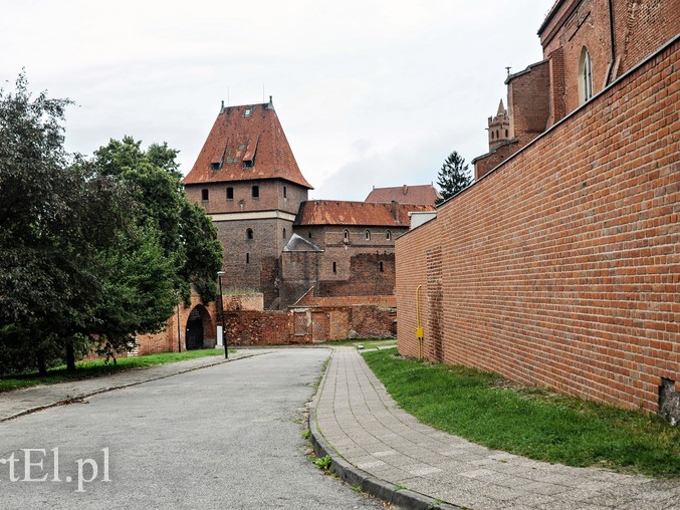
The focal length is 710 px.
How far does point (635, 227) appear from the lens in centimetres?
689

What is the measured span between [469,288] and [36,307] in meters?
9.76

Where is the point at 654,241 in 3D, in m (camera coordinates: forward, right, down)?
(6.53, 2.85, -0.12)

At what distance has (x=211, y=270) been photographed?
163 ft

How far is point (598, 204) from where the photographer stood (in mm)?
7798

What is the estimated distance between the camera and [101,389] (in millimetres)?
16926

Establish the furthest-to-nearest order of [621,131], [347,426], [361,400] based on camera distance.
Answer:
[361,400]
[347,426]
[621,131]

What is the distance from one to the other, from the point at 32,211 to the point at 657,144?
1430 cm

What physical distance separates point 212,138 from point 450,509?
71654mm

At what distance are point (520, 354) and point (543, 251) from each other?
187 centimetres

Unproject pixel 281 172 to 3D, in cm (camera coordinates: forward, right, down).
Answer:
(7134, -590, -838)

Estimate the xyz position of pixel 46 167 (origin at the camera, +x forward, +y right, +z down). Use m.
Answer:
(16.00, -6.72, -2.02)

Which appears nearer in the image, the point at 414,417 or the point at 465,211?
the point at 414,417

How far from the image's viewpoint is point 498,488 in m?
5.21

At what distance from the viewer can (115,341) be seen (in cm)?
2284

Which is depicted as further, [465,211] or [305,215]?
[305,215]

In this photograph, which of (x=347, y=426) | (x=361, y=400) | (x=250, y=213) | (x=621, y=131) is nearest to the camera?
(x=621, y=131)

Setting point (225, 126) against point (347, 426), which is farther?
point (225, 126)

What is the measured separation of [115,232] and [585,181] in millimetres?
13419

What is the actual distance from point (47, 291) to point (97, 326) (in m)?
6.07

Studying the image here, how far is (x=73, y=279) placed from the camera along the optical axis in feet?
56.2

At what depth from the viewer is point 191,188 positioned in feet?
239

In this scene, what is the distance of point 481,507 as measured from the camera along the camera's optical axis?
4781 mm
